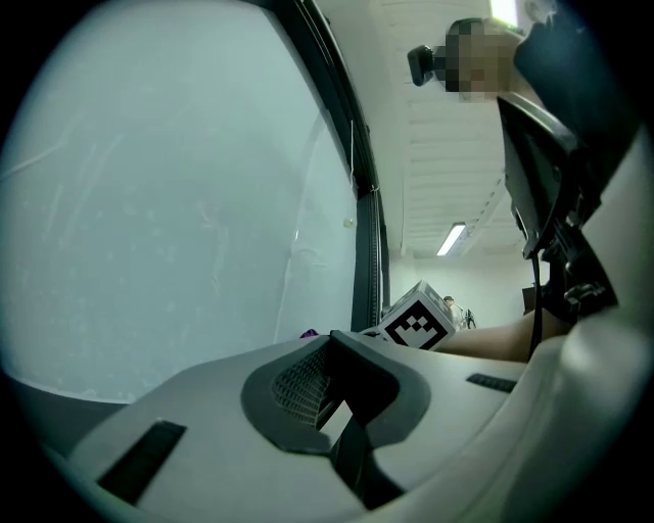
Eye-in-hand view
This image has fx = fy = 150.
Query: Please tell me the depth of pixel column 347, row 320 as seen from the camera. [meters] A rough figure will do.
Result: 0.49 m
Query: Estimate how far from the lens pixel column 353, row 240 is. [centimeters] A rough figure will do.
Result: 59 cm
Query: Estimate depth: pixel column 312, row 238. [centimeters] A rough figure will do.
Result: 29 cm
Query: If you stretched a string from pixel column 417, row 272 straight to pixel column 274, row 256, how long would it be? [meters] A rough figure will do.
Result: 3.50 m
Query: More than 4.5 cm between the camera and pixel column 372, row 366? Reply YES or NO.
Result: YES
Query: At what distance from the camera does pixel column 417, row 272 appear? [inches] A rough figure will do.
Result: 121 in
